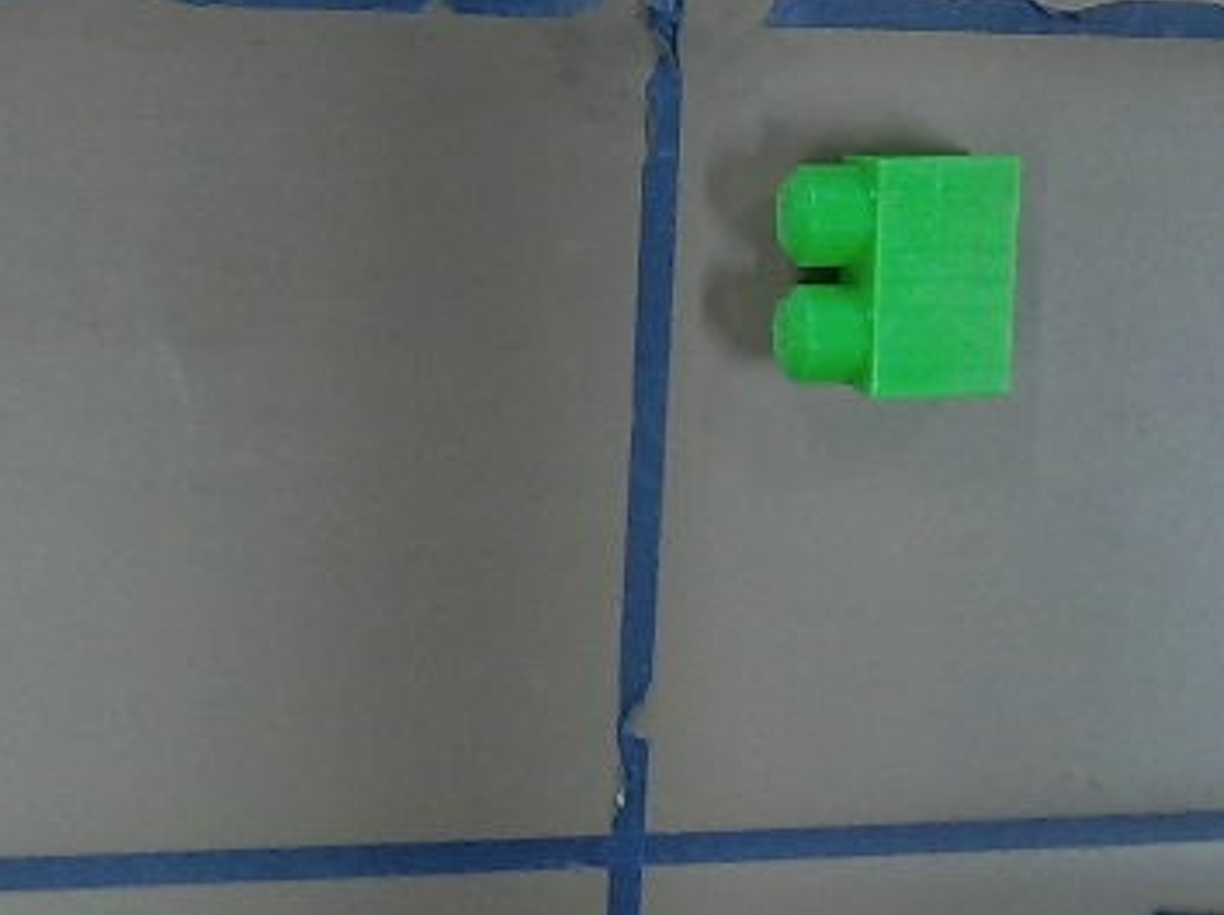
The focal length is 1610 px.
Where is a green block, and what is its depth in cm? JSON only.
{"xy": [910, 324], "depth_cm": 41.3}
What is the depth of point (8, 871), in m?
0.443
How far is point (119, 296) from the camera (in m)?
0.420
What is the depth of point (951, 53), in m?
0.435
